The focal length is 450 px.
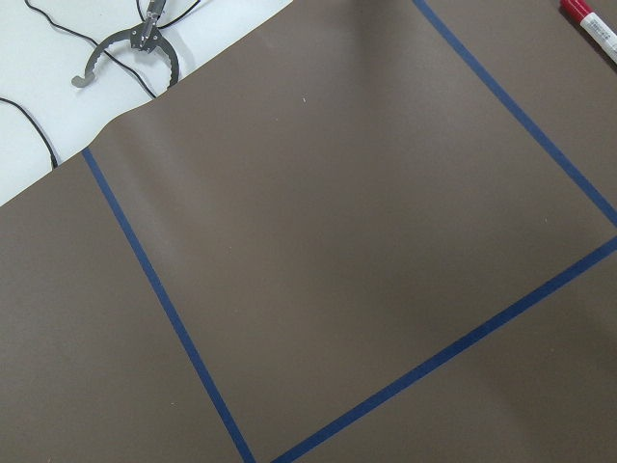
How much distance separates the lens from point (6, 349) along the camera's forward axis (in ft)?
1.59

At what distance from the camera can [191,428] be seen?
1.424 ft

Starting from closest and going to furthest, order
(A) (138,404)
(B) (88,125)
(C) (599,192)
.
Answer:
(C) (599,192), (A) (138,404), (B) (88,125)

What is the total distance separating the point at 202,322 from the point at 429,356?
0.22 m

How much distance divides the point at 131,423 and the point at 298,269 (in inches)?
8.90

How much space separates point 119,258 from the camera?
0.48 meters

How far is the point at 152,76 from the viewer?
0.65 meters

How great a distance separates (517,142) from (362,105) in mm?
157

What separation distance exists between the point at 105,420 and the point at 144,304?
120 mm

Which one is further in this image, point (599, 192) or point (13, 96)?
point (13, 96)

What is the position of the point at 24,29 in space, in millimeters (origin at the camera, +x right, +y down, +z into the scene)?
(-452, -324, 707)

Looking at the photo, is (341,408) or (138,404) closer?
(341,408)

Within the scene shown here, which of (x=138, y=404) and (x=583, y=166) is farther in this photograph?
(x=138, y=404)

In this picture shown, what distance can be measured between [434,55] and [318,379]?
1.145ft

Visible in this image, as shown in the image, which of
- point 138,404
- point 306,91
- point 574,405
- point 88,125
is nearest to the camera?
point 574,405

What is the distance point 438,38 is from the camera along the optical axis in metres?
0.47

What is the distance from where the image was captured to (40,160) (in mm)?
651

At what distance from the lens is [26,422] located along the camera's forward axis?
0.46 metres

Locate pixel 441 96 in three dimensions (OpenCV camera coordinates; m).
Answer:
(0.135, -0.139, 0.457)

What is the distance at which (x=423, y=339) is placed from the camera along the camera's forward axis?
1.358 ft

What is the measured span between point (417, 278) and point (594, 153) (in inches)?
7.98

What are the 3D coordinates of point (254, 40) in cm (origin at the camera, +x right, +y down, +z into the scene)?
(-6.2, -22.0, 50.9)

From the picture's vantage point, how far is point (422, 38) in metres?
0.47
